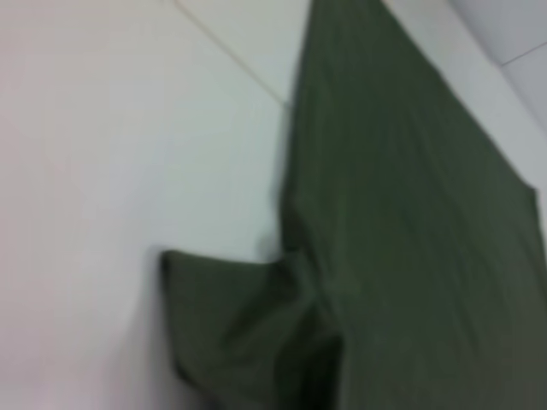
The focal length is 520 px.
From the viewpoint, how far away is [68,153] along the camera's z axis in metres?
0.230

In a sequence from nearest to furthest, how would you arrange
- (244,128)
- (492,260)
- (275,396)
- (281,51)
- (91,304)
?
1. (91,304)
2. (275,396)
3. (244,128)
4. (281,51)
5. (492,260)

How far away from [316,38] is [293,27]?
3.2 cm

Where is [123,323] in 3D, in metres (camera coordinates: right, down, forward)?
(-0.061, 0.048, 0.220)

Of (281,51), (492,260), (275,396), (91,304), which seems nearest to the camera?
(91,304)

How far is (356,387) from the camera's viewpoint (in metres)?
0.311

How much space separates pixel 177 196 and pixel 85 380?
0.336ft

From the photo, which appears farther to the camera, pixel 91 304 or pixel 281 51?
pixel 281 51

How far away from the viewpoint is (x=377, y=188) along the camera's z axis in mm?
441

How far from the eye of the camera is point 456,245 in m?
0.525

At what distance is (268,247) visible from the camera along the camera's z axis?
310 mm

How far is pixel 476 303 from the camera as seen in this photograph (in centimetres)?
50.6

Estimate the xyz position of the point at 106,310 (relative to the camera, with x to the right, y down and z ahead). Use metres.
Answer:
(-0.067, 0.042, 0.216)

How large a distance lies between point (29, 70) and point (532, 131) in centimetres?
97.3

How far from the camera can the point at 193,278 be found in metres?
0.253

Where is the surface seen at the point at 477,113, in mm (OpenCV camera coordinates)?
(304, -138, 761)

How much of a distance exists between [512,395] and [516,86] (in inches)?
26.81

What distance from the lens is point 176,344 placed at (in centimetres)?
23.4

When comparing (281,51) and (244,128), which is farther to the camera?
(281,51)

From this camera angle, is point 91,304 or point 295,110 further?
point 295,110

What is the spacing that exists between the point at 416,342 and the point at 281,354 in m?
0.151

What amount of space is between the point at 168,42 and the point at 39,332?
7.31 inches

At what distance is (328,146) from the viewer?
15.90 inches
